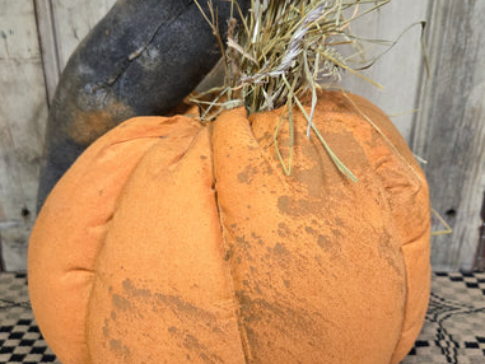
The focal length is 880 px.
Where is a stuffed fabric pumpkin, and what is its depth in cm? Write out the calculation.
Pixel: (234, 271)
Edges: (36, 313), (429, 229)
Span in pixels = √((429 − 36)² + (313 − 229)²) = 402 px
True span ≈ 22.0 cm
Distance from the camera = focal length × true span ÷ span in pixels = 880 × 22.0 ÷ 402 = 48.2 cm
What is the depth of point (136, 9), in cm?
53.6
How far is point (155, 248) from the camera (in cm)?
46.8
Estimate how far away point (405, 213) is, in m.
0.51
